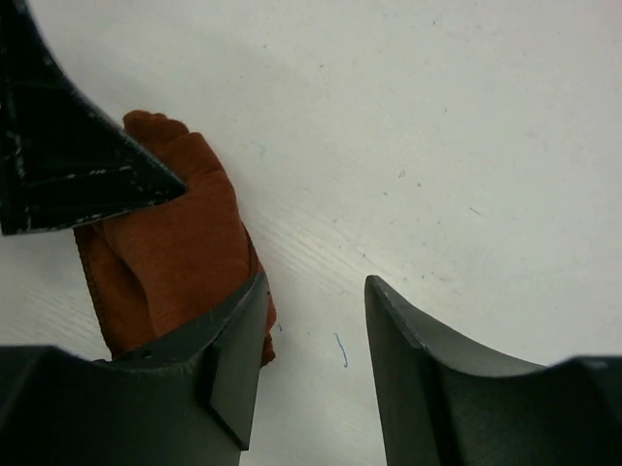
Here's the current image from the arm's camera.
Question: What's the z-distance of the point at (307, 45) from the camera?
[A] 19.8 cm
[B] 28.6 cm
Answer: [B]

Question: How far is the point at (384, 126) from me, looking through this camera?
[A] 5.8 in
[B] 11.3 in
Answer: [B]

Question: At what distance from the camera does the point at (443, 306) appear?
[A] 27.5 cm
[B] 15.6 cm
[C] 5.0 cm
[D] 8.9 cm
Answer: [A]

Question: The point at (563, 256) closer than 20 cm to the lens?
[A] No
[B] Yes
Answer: [A]

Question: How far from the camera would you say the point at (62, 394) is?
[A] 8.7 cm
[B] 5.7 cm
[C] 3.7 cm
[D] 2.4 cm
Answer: [C]

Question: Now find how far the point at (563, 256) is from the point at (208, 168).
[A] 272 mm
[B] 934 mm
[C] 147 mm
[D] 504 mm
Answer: [A]

